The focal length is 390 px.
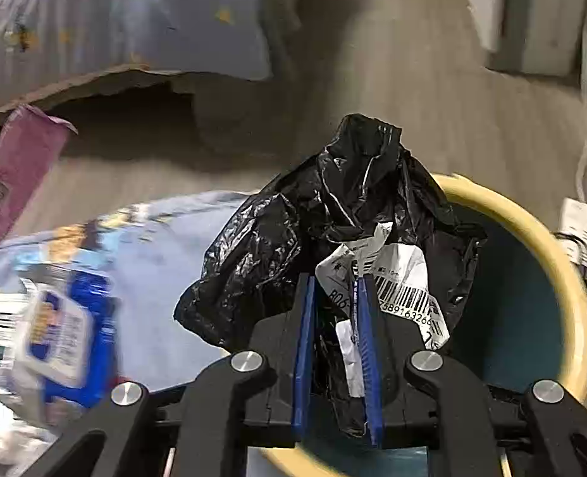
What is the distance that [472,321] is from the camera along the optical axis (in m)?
0.398

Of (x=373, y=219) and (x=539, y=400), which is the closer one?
(x=539, y=400)

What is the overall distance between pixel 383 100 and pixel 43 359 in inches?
30.74

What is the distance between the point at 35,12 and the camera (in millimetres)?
642

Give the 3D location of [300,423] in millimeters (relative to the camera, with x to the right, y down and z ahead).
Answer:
(0, 35, 68)

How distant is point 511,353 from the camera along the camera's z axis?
12.77 inches

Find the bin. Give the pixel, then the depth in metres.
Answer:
(526, 286), 0.284 metres

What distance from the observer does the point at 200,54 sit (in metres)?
0.610

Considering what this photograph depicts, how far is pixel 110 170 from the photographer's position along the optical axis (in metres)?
0.837

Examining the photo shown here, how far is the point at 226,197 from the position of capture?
1.260 feet

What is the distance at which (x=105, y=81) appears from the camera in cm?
76.7

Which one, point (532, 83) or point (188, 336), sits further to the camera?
point (532, 83)

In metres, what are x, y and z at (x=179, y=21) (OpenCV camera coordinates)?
(-0.203, -0.359, 0.568)

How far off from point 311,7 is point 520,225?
118.1 cm

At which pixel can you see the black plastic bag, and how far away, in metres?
(336, 217), 0.146 metres

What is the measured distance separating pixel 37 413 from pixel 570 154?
2.867 ft

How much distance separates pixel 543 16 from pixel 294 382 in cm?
93.7

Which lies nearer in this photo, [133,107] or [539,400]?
[539,400]

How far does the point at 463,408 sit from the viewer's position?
0.206 feet
